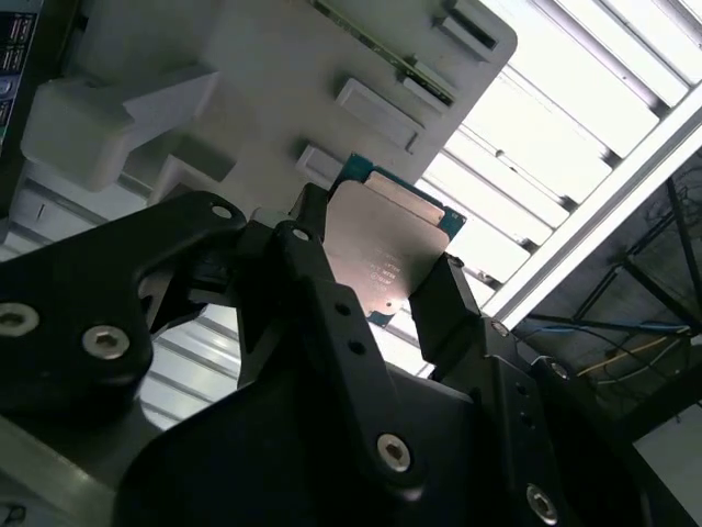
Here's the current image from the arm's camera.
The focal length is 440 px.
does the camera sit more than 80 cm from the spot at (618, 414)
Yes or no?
yes
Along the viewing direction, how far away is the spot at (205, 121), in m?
It's roughly 0.274 m from the lens.
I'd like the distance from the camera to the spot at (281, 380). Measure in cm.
Maybe 7.6 cm.
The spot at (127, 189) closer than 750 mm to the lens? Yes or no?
yes
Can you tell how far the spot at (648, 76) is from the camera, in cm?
I'd say 26.9 cm.
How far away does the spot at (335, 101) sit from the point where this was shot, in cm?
About 26.9 cm.
